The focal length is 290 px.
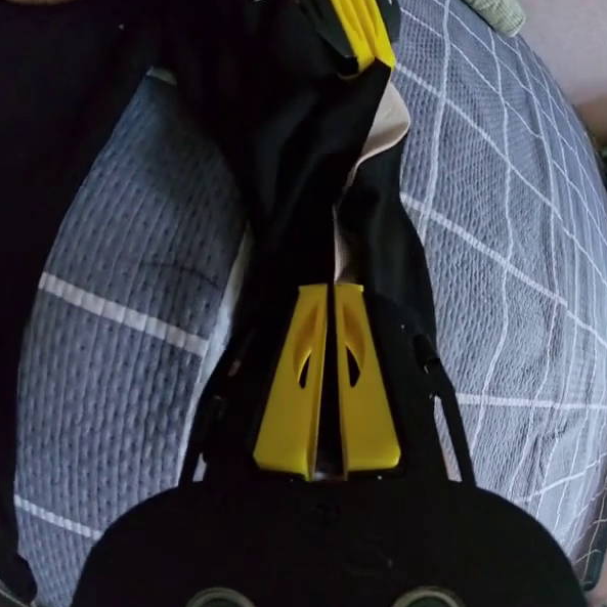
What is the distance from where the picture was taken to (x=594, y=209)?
50.9 centimetres

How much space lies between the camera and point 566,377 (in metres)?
0.355

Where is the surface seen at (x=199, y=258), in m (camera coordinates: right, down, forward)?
(-0.065, -0.027, 0.171)

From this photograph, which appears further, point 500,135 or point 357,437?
point 500,135

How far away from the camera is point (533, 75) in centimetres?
45.6

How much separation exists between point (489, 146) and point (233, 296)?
1.232ft

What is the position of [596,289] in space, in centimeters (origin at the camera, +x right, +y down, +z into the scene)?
(68.3, -2.5, 44.4)

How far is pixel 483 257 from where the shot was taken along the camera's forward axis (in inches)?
10.75

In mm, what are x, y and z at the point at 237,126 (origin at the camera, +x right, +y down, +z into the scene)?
(-44, -109, 157)

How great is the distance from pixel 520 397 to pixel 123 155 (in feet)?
1.617

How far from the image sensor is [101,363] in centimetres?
15.6

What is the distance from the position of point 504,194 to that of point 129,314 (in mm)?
423

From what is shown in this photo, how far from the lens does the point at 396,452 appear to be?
6.0 cm

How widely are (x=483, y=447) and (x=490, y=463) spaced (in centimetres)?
3.7

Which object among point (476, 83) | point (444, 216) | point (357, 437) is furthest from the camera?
point (476, 83)

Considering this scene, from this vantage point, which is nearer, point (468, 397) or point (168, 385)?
point (168, 385)

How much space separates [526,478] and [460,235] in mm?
401

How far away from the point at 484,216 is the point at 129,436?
390mm

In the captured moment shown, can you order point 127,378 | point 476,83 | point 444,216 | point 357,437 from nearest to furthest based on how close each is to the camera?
point 357,437 < point 127,378 < point 444,216 < point 476,83

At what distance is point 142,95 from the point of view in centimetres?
16.1

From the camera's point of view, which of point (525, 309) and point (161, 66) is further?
point (525, 309)

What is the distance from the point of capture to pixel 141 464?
0.524 ft

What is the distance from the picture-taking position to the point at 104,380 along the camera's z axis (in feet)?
0.513
